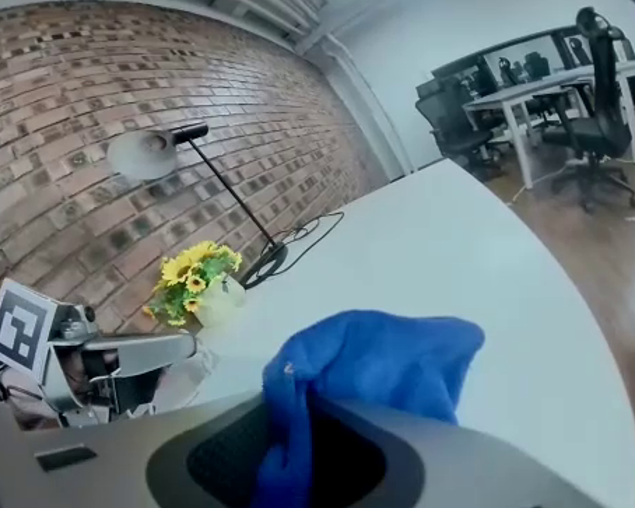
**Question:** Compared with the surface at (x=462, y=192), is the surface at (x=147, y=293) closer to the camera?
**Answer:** No.

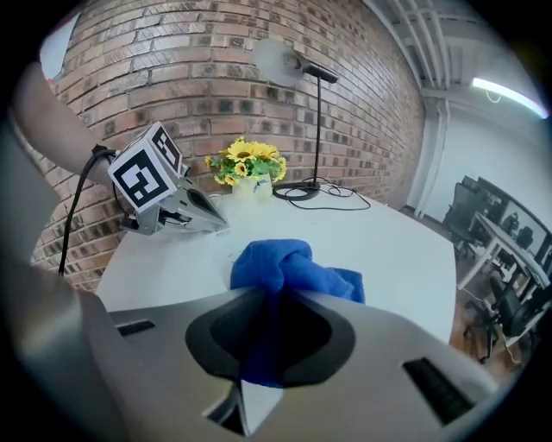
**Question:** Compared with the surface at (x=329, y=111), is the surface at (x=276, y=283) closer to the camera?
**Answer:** Yes.

